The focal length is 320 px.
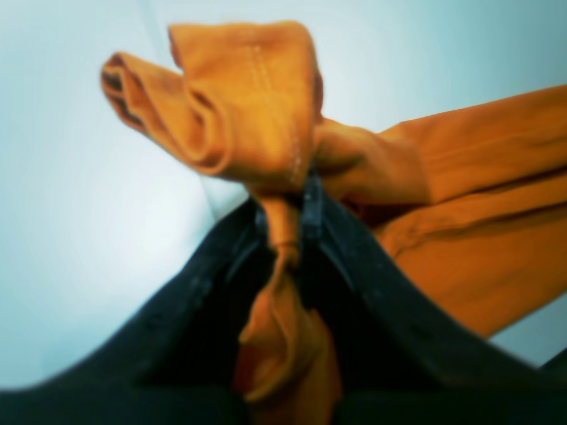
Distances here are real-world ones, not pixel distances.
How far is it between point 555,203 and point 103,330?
1.008 ft

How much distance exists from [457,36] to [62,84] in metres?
0.32

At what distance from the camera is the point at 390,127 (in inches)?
9.67

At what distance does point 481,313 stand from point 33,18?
1.144 ft

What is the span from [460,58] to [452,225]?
17.1 cm

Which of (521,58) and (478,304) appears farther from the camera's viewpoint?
(521,58)

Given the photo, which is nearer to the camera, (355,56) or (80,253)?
(80,253)

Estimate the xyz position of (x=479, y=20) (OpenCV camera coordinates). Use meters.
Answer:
(0.186, -0.182, 0.298)

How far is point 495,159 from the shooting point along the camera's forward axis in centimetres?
21.7

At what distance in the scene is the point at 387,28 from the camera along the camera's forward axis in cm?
27.1

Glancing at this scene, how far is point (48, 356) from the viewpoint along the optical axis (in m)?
0.17

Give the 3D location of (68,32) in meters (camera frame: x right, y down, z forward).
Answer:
(-0.142, -0.119, 0.214)

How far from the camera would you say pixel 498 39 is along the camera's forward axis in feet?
0.97

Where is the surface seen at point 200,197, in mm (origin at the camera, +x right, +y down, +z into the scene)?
(-52, -9, 205)

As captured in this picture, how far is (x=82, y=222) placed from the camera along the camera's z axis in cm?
19.0

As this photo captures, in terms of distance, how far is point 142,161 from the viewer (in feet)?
0.67

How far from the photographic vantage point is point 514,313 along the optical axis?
0.21 metres

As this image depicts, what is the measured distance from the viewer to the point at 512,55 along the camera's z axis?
0.962 ft

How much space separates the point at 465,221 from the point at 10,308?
0.27 m

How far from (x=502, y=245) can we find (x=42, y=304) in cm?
28.6

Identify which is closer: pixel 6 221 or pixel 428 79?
pixel 6 221
